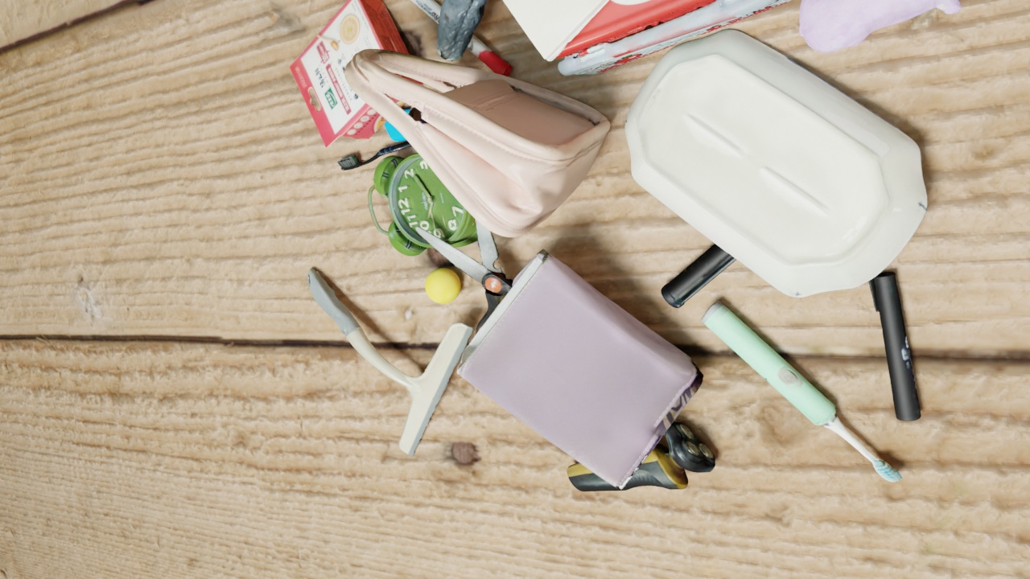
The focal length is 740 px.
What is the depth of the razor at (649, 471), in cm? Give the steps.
Edges: (579, 490), (702, 441)
True size across the line of sight ~ 13.9 cm
Size in pixels = sqrt((702 - 579)**2 + (490 - 441)**2) = 132 px
Depth = focal length * true size / size in pixels = 740 * 13.9 / 132 = 77.9 cm
